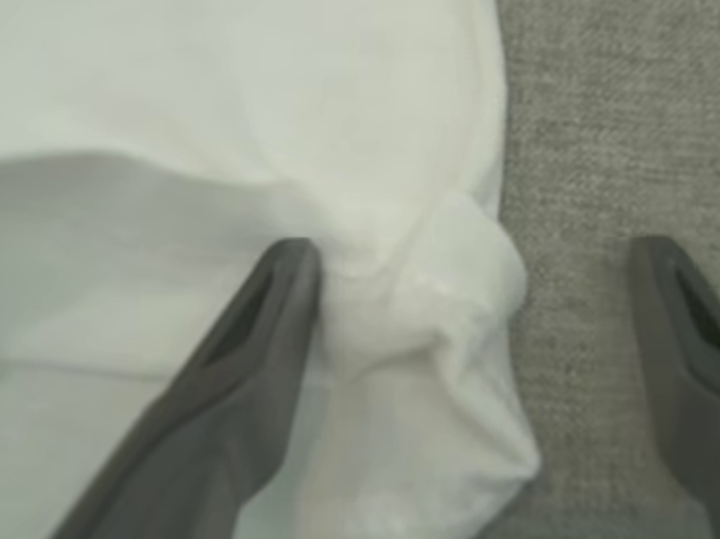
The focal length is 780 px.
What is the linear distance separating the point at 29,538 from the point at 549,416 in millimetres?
63

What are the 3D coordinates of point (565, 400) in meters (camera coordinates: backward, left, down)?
(-0.094, -0.025, 0.016)

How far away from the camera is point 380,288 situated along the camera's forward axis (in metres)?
0.10

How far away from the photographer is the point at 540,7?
10.3 cm

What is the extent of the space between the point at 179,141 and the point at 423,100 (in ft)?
0.10

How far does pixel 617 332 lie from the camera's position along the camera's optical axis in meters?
0.09

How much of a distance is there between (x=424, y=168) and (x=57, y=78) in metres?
0.05

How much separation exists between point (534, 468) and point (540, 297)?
20 millimetres

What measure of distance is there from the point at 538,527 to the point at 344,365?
1.16 inches

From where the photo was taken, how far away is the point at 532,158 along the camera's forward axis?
0.10 meters

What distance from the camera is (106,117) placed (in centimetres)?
10.4

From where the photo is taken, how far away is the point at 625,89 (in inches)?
3.87

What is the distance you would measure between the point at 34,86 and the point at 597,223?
7.7 cm

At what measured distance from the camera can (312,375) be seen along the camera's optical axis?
0.322 ft

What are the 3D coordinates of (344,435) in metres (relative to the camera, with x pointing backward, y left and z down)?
(-0.095, 0.001, 0.020)

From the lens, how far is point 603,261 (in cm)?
9.5

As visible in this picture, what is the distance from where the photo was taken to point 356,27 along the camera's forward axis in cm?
10.3

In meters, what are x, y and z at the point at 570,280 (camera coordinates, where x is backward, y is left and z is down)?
(-0.096, -0.026, 0.002)
